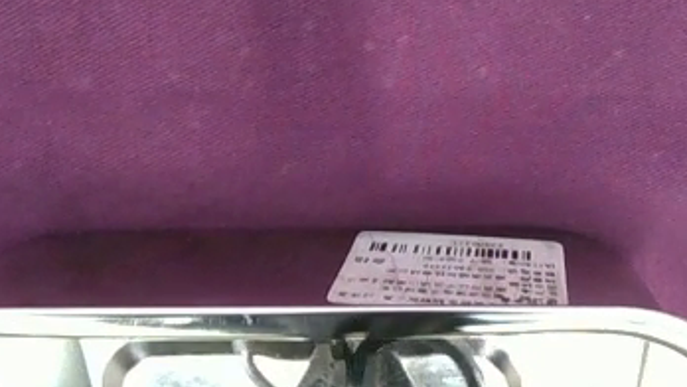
Does the purple cloth @ <684, 24> lie on the left-hand or right-hand side of the gripper?
right
What advance is still needed to bring the fingertips level with the purple cloth @ <684, 24>?
3.9 cm
